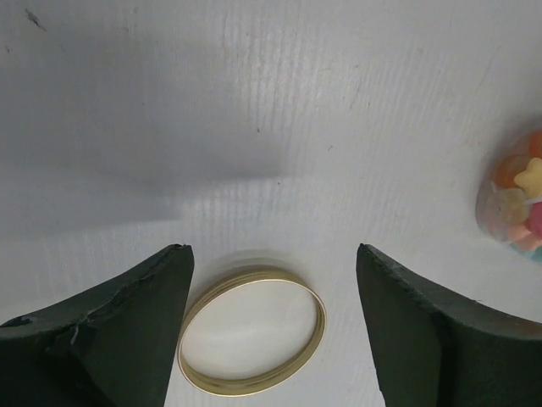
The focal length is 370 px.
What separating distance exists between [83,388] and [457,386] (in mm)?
69

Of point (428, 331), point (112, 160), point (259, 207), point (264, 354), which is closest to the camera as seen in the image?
point (428, 331)

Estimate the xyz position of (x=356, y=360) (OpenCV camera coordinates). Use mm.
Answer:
(61, 113, 261)

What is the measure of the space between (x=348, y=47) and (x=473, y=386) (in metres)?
0.14

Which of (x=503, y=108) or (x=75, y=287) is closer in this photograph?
(x=75, y=287)

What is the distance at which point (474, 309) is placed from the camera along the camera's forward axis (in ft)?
0.26

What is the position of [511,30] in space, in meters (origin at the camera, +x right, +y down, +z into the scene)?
(0.122, -0.087, 0.182)

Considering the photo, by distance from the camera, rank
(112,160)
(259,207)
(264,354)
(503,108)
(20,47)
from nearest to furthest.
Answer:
(20,47), (112,160), (259,207), (503,108), (264,354)

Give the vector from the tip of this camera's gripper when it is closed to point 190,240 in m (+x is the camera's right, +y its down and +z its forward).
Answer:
(-0.039, -0.002, 0.028)

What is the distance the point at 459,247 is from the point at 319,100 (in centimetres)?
14.9

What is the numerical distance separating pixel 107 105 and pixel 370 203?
137mm

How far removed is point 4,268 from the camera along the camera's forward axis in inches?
6.11

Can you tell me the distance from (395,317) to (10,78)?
0.484 ft

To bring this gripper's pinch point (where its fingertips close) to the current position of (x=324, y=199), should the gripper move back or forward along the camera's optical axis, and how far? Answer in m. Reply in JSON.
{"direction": "forward", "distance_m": 0.042}

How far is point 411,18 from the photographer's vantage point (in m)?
0.16

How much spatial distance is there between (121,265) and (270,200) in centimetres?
7.6

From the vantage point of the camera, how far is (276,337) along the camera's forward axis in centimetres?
22.5

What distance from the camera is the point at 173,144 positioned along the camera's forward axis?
15.5cm

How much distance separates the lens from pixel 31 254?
156 millimetres

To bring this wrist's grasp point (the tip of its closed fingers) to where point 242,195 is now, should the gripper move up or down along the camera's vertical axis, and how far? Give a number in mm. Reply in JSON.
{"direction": "up", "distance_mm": 24}

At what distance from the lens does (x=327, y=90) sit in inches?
6.52

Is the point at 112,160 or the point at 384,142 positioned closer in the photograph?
the point at 112,160

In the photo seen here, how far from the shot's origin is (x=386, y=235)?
216 mm

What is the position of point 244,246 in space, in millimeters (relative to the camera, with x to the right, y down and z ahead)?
(-14, 22, 188)

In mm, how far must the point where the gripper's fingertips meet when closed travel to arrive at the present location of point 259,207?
37

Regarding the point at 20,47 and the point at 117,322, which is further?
the point at 20,47

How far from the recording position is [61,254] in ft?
0.53
